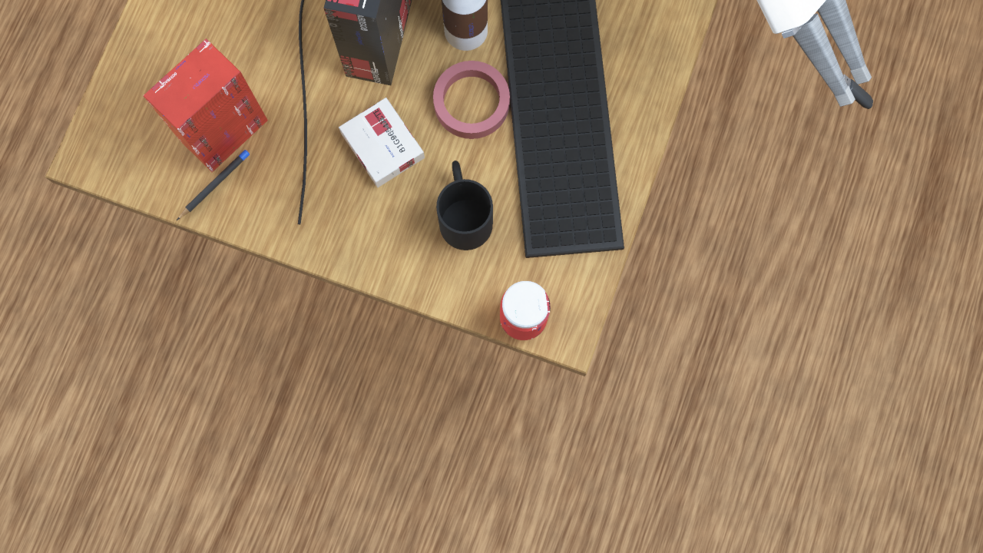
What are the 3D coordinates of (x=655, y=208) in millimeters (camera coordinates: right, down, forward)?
(326, -135, 2255)

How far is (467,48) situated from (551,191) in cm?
23.4

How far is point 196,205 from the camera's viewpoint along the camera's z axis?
150.6cm

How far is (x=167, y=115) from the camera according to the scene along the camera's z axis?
135.6 centimetres

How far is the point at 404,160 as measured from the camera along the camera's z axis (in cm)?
149.8

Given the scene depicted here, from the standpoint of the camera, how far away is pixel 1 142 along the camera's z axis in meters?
2.281

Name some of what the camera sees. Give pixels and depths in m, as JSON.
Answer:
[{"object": "mug", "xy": [465, 212], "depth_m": 1.507}]

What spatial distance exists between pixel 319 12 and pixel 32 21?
1.054 m

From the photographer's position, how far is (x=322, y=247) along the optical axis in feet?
4.924

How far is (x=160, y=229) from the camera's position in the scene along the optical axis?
7.364 ft

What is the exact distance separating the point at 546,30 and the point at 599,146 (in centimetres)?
18.0

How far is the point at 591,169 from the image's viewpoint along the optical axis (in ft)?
4.941

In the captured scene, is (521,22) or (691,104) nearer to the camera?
(521,22)

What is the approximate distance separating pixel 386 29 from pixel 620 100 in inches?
13.31

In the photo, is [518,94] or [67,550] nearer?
[518,94]

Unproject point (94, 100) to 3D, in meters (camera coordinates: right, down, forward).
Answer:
(-0.541, -0.239, 1.543)

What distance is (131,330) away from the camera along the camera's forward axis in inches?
86.71

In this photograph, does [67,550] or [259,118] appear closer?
[259,118]
